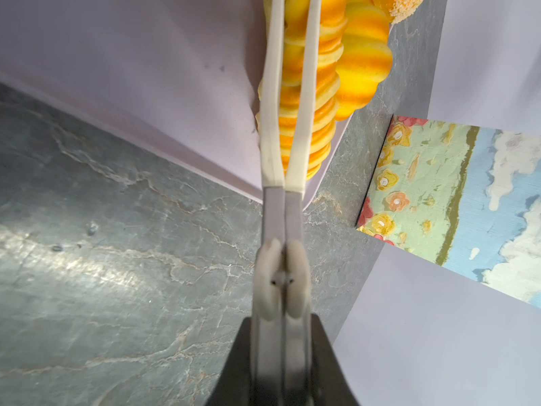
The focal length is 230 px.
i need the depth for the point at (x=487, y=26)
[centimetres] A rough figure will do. 42 centimetres from the camera.
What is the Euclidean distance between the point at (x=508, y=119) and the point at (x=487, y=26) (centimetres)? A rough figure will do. I get 23 centimetres.
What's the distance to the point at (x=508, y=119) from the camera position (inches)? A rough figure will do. Roughly 21 inches.
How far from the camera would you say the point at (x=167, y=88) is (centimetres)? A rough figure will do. Roughly 12 centimetres.
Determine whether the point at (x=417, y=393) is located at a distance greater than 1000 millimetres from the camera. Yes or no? No.
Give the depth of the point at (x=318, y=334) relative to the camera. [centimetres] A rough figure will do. I'd estimate 8 centimetres.
